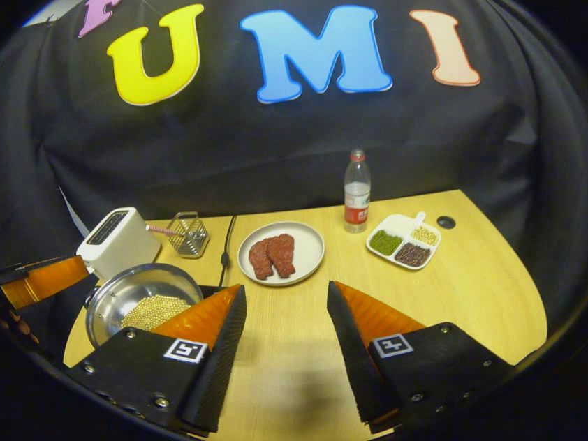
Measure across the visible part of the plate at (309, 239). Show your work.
Real size ≈ 20.6 cm
Edge pixels: (238, 253), (323, 253)
Size in pixels = 323 - 238 = 85 px
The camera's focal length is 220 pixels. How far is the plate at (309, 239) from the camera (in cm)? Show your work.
Depth = focal length * real size / size in pixels = 220 * 20.6 / 85 = 53.3 cm
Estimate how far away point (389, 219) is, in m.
0.54
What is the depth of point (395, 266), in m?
0.42
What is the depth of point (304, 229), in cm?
57.5
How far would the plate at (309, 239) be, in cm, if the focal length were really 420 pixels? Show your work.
Depth = focal length * real size / size in pixels = 420 * 20.6 / 85 = 101.8 cm
